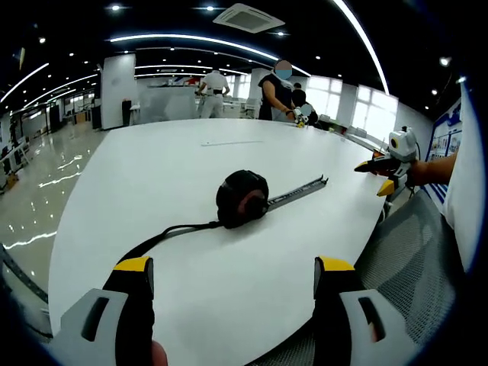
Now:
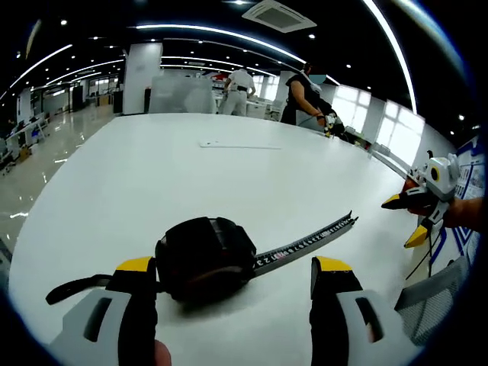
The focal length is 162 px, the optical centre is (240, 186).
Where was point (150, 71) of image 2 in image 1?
[125, 83]
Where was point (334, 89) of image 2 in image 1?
[305, 81]
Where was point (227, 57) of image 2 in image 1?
[199, 61]
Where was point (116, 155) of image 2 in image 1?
[134, 158]
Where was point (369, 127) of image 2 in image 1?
[343, 113]
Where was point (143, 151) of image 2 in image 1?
[157, 153]
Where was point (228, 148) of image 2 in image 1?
[223, 144]
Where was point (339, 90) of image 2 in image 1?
[311, 81]
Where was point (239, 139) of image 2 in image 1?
[228, 137]
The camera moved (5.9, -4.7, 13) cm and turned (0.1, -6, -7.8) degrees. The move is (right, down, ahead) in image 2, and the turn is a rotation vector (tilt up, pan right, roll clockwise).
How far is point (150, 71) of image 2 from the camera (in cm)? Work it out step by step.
Match in image 1: (125, 83)
Lens distortion: too large to triangulate
Estimated depth ≈ 313.9 cm
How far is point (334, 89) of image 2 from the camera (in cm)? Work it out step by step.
Match in image 1: (305, 81)
Lens distortion: too large to triangulate
Estimated depth ≈ 472.1 cm
